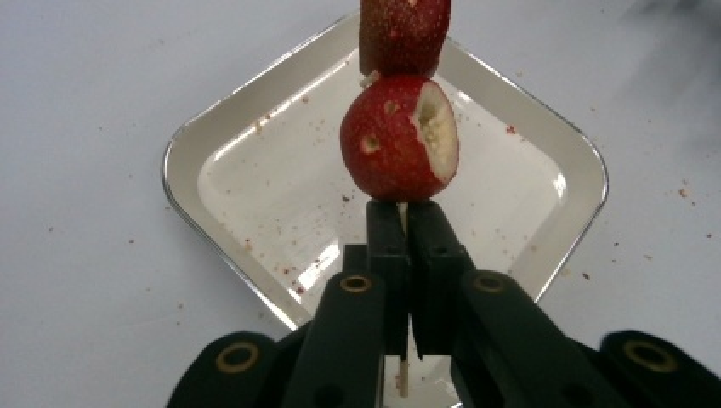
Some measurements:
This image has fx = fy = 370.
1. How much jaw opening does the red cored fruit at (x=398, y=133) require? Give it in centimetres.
That'd be about 2.7 centimetres.
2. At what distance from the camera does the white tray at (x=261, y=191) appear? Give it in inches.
6.3 inches from the camera.
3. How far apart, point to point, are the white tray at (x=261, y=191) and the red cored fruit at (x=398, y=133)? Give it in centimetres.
approx 9.5 centimetres
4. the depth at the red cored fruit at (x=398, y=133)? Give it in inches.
It's roughly 3.2 inches from the lens.
